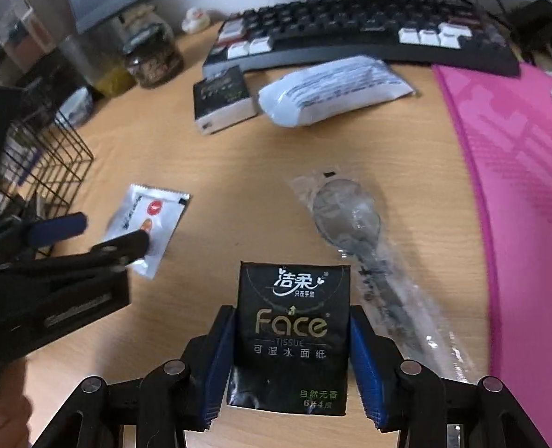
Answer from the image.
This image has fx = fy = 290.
Camera-to-wooden desk at (241,168) range (cm)?
20.2cm
Would you say the wrapped plastic spoon at (362,242) sits under 6cm away from the camera? (yes/no)
no
Could you estimate how far the black tissue pack at (293,336) is from the camera (cm)?
10.6cm
How far back from the lens is the surface at (497,48) (cm)?
16.4cm
What is the depth value of the surface at (131,337) (cm)?
16.6cm
Please report the distance between the lens and the surface at (461,266). Measure in cm.
13.3cm
The surface at (496,304) is how far from the camera (cm)?
11.6cm
